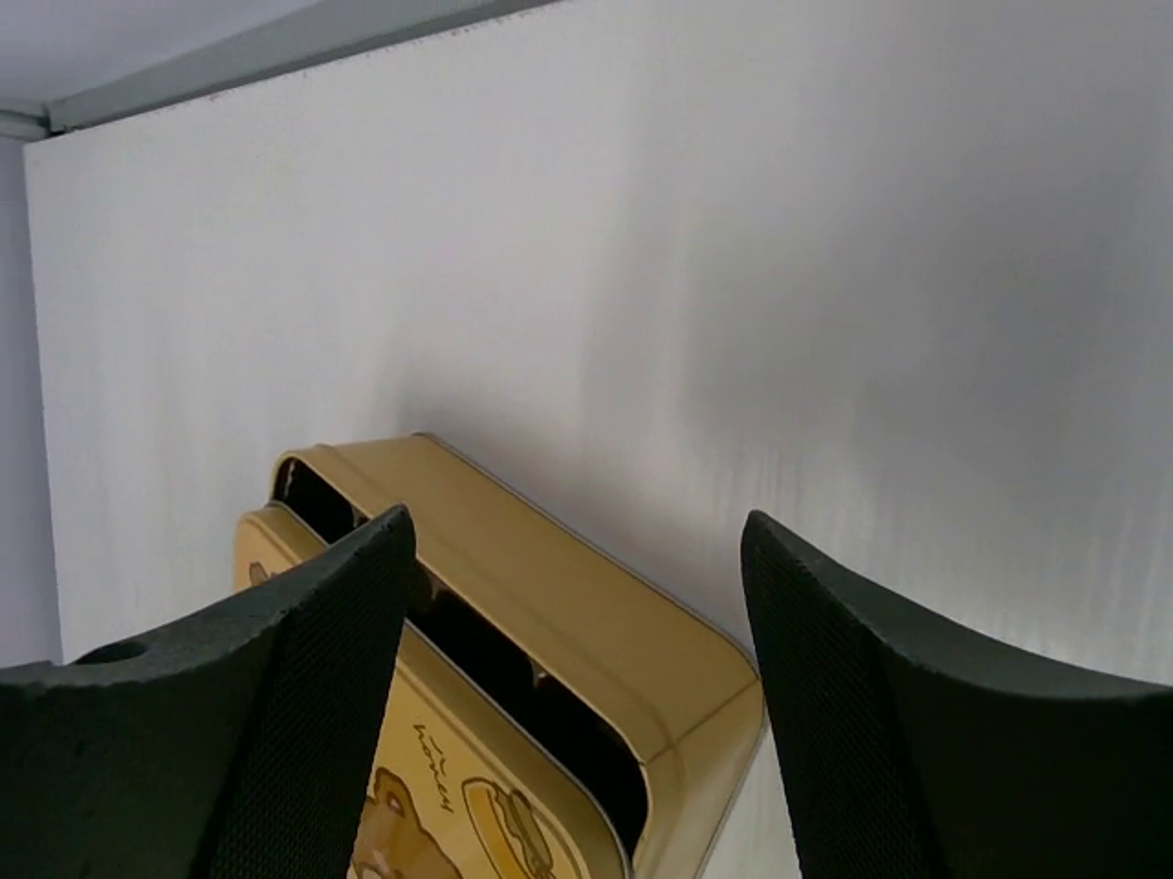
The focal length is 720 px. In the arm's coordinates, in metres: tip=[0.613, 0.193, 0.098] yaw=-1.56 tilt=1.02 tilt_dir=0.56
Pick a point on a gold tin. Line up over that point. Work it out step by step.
Gold tin: pixel (572, 724)
Where the gripper would land: (737, 492)
Error right in the image ≈ -0.021 m
Error up in the image ≈ -0.058 m
Image right, in the arm's axes = (cos(yaw), sin(yaw)) = (cos(-1.56), sin(-1.56)) = (0.011, -1.000)
Image up, in the arm's axes = (-sin(yaw), cos(yaw)) = (1.000, 0.011)
Move = error right × image right + error up × image up = -0.021 × (0.011, -1.000) + (-0.058) × (1.000, 0.011) = (-0.058, 0.020) m
Target = tip + move = (0.613, 0.193) + (-0.058, 0.020) = (0.555, 0.213) m
Distance to move = √((-0.058)² + 0.020²) = 0.061 m
Lined up already (within 0.02 m)? 0.061 ≥ 0.02, so no
